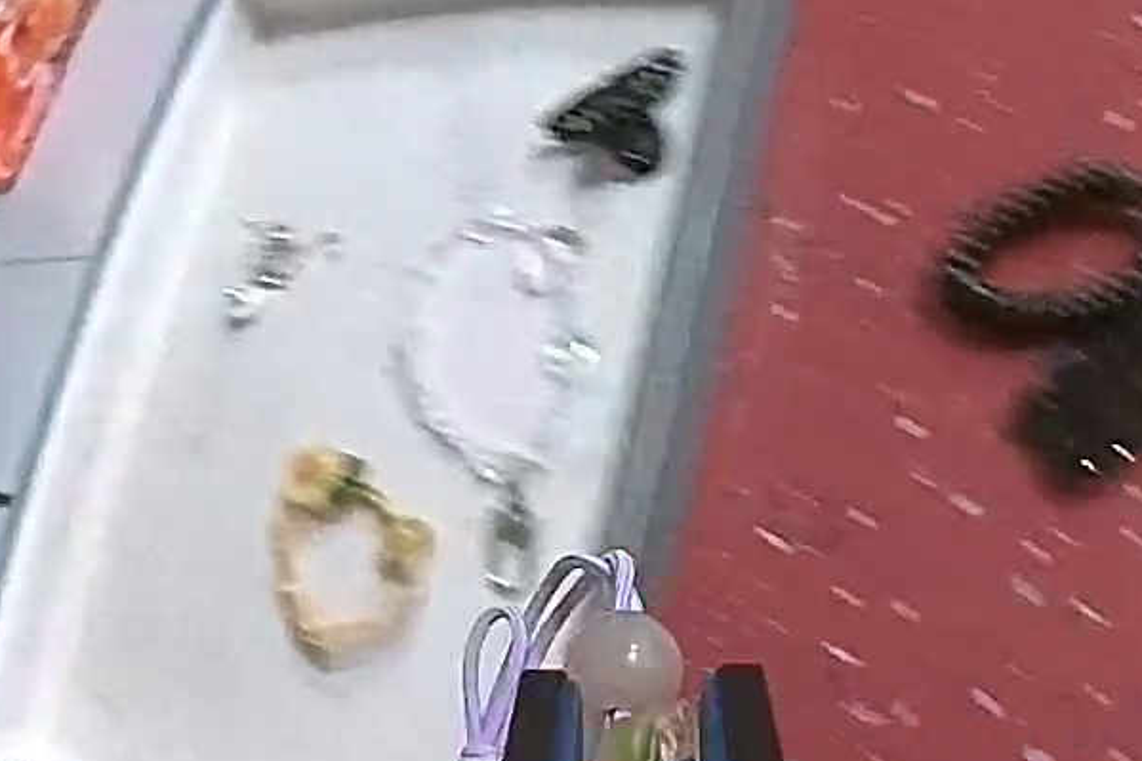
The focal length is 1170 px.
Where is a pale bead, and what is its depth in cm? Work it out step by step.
Location: (624, 657)
Edges: (567, 661), (683, 661)
Apparent span = 683 − 567 = 116 px
Physical span ≈ 1.3 cm
Depth = focal length × physical span ÷ apparent span = 1170 × 1.3 ÷ 116 = 13.1 cm
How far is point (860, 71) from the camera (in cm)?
31.8
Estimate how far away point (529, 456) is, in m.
0.310
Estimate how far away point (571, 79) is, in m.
0.348
